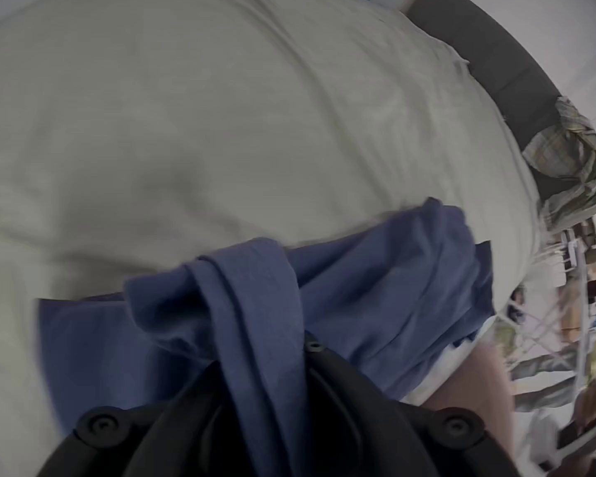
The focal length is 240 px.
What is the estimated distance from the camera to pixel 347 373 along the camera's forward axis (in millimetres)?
71

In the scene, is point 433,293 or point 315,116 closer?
point 433,293

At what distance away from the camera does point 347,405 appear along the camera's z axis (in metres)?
0.055

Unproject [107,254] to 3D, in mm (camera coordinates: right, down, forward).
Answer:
(-131, 13, 127)

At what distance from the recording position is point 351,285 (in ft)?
0.568

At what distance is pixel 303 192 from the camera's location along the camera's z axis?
20.2 centimetres

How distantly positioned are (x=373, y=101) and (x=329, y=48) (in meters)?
0.126

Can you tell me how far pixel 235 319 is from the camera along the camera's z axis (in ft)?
0.255

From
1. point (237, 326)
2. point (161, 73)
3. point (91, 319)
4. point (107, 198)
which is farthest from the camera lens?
point (161, 73)

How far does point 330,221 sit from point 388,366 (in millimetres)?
135

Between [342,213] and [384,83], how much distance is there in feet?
0.905

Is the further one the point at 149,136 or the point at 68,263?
the point at 149,136

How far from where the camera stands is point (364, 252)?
0.611ft

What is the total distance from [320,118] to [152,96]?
178mm

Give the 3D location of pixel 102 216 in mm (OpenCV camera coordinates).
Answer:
(-141, -15, 131)

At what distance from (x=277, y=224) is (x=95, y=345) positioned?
162 millimetres

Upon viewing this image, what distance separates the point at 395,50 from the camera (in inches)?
16.18

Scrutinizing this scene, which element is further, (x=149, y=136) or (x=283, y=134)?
(x=283, y=134)

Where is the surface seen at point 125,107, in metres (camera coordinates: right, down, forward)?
(-0.158, -0.121, 0.156)

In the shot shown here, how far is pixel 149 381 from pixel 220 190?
0.485 ft

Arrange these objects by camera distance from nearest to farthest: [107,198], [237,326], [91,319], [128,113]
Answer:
[237,326] < [91,319] < [107,198] < [128,113]

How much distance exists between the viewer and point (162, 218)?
15.0 centimetres

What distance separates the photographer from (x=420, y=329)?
0.183m
